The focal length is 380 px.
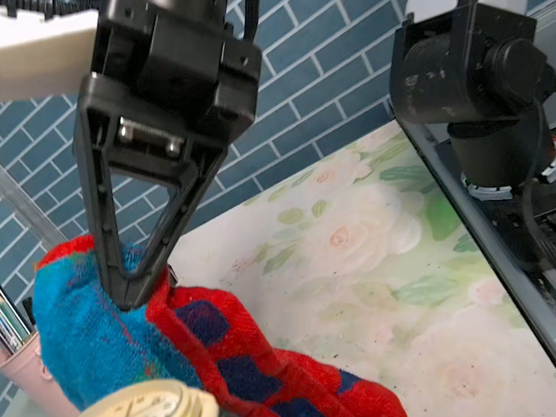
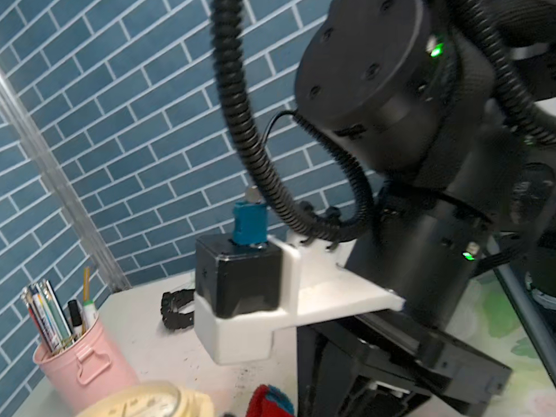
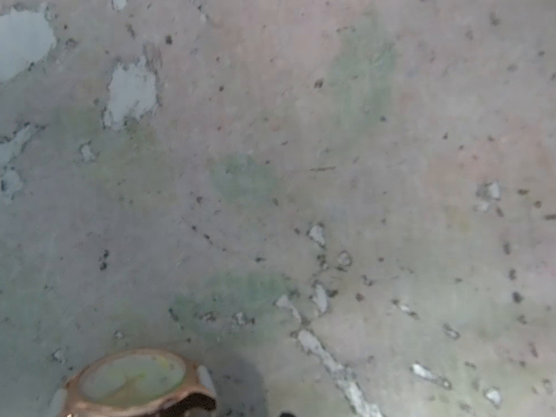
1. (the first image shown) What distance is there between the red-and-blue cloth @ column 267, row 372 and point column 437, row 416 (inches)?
5.6 inches or so.
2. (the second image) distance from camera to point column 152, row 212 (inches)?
About 31.0 inches.
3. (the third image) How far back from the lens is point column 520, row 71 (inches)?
Roughly 4.3 inches from the viewpoint.
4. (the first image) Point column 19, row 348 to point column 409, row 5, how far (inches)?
Roughly 21.0 inches in a straight line.
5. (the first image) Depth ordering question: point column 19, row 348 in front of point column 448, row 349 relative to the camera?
No.
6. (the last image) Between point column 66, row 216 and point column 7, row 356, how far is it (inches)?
Best guess: 1.6 inches.
